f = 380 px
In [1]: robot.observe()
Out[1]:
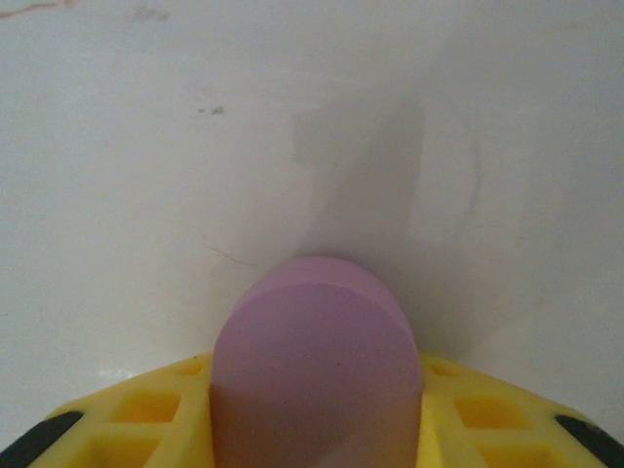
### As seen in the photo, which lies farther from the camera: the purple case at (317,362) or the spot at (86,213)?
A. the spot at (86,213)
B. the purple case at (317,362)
A

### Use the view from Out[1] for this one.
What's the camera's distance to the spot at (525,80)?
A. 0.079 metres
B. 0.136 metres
A

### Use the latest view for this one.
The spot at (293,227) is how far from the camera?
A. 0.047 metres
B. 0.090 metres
B

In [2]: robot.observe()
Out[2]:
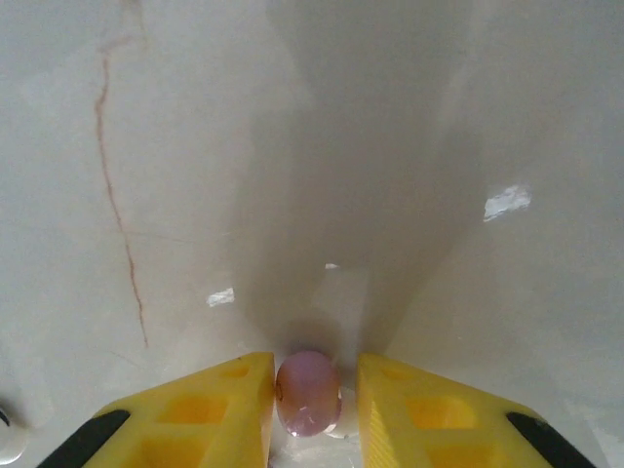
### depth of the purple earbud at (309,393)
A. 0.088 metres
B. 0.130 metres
A

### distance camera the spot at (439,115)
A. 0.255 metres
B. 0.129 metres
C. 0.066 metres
C

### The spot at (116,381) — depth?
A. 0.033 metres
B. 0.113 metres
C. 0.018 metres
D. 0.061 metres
B

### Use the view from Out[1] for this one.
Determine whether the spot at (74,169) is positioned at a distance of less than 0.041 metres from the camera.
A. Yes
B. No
B

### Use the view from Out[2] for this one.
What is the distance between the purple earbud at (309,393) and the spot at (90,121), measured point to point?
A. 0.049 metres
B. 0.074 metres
B

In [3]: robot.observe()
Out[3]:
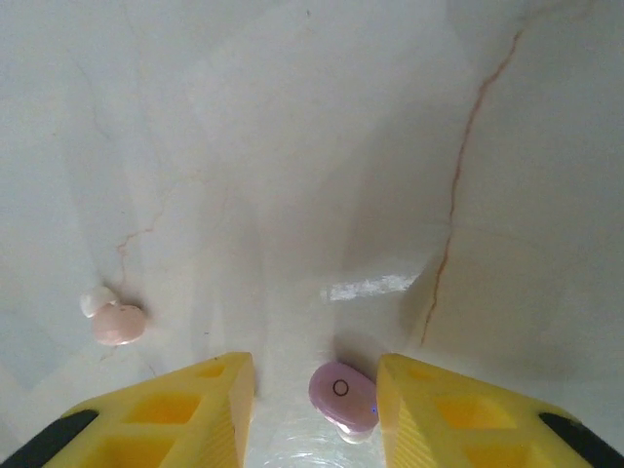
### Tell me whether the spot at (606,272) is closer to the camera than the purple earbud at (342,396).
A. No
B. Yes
B

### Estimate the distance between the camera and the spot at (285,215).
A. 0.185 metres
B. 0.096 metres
B

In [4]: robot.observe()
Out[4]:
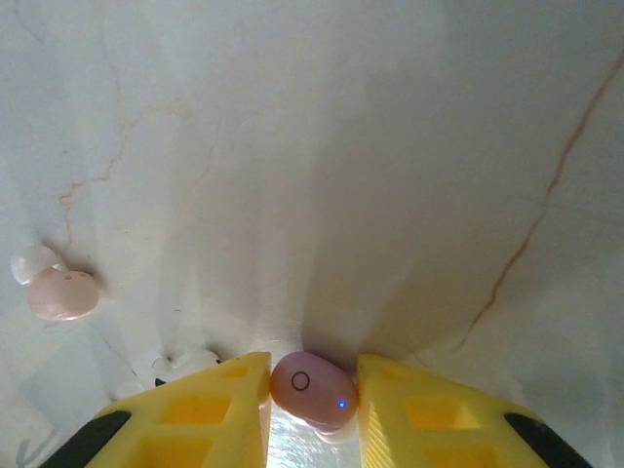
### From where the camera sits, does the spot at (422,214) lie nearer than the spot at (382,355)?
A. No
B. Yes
B

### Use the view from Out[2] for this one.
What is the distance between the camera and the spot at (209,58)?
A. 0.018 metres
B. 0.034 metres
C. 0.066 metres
C

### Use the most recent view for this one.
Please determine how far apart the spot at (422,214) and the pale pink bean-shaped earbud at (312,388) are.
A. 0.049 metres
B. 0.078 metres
A

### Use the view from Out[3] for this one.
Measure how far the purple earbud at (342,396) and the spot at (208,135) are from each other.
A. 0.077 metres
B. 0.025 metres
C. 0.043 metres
A

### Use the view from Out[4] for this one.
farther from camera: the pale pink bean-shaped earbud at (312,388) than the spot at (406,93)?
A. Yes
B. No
A

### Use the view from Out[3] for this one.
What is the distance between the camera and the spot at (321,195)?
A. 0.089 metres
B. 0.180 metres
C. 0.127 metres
A

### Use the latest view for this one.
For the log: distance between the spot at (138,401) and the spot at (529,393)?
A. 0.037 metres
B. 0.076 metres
B

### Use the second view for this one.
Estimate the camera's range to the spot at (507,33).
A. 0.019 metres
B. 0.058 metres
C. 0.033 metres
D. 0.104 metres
B

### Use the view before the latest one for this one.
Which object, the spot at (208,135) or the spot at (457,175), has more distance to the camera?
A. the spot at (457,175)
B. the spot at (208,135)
B

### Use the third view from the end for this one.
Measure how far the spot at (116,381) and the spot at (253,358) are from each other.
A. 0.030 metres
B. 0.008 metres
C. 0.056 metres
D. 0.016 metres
C

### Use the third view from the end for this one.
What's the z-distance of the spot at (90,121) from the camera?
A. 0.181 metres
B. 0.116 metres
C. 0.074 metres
C

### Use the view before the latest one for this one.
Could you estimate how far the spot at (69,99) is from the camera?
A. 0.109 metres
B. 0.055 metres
A

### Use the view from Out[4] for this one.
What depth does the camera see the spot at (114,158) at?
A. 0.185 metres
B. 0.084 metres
B

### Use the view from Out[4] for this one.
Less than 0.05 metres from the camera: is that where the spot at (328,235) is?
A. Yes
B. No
B

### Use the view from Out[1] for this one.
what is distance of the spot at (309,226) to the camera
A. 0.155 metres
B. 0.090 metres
B

